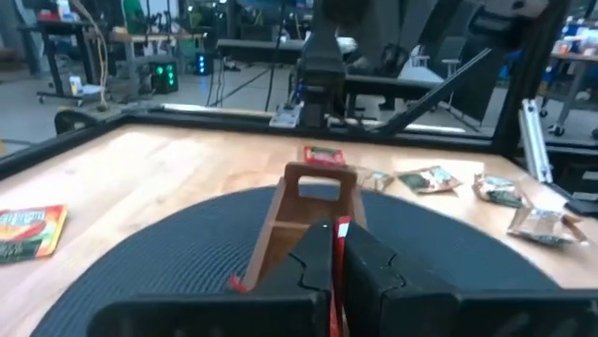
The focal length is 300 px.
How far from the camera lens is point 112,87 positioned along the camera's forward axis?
13.203 feet

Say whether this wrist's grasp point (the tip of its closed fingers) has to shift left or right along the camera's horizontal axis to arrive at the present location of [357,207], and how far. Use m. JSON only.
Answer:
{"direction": "right", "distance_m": 0.038}

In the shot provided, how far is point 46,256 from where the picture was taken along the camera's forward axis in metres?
0.247

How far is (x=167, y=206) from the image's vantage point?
32.7 cm

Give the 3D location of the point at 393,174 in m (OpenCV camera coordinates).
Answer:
(0.135, 0.005, 0.442)

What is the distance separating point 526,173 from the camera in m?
0.477

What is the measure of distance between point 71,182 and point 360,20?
1.253 feet

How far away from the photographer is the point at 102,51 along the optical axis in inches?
145.56

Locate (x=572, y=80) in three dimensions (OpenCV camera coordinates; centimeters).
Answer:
(323.5, -107.8, 357.7)

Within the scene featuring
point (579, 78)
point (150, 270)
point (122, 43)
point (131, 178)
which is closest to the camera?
point (150, 270)

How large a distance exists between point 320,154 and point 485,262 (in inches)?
10.97

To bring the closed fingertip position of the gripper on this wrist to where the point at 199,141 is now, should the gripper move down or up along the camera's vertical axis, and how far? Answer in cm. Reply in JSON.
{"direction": "up", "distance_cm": 6.9}

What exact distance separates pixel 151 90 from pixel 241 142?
455.1cm

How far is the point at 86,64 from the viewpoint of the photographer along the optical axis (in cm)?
371.2

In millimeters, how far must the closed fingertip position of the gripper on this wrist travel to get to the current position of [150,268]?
193

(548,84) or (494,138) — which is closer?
(494,138)

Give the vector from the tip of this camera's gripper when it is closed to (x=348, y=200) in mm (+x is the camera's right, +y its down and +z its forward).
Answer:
(34, 9, 176)

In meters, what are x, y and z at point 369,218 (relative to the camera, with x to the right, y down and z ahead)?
(0.073, 0.050, 0.324)

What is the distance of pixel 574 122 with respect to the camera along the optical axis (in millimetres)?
3536

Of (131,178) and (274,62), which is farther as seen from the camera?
(274,62)

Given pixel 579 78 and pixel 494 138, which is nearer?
pixel 494 138

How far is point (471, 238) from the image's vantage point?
29.9cm

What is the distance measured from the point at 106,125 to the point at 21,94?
15.630ft

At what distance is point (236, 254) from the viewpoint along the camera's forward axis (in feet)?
0.857

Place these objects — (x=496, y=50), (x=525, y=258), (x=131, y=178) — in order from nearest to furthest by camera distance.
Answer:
1. (x=496, y=50)
2. (x=525, y=258)
3. (x=131, y=178)

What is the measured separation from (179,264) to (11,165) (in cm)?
29.5

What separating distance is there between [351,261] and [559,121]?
4.569m
